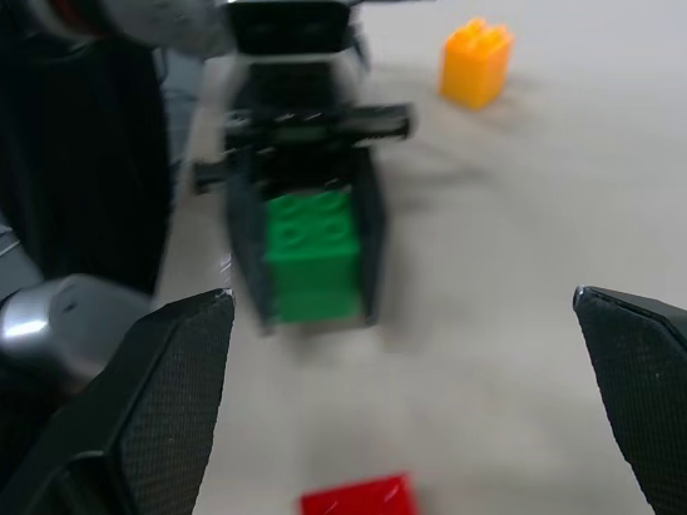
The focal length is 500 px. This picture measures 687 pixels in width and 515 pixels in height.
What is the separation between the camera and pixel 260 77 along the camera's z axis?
0.206 metres

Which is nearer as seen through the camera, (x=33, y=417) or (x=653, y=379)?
(x=653, y=379)

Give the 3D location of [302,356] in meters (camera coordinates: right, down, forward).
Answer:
(-0.016, 0.040, 0.201)

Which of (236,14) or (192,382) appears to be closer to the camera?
(192,382)

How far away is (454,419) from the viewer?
179 mm

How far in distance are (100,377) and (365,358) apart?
0.141 metres

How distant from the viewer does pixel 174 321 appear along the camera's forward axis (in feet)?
0.249

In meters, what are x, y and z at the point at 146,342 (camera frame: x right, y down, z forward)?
(-0.029, 0.012, 0.072)

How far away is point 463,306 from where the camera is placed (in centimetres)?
21.2

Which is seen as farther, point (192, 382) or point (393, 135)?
point (393, 135)

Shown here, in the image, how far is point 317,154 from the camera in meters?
0.206

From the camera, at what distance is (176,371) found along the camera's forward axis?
0.237ft

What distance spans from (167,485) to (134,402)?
1.5cm

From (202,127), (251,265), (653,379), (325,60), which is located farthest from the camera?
(202,127)

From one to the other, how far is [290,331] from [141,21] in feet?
0.590

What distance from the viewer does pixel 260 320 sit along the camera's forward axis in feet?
0.544

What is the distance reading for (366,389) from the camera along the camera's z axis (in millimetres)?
190

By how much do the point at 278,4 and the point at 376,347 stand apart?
0.135m

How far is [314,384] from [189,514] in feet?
0.387

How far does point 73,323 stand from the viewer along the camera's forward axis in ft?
1.202

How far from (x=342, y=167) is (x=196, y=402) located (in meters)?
0.145

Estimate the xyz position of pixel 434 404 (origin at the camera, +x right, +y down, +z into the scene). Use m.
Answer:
(0.034, 0.055, 0.185)

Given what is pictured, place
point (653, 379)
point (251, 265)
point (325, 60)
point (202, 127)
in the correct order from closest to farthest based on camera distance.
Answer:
point (653, 379)
point (251, 265)
point (325, 60)
point (202, 127)
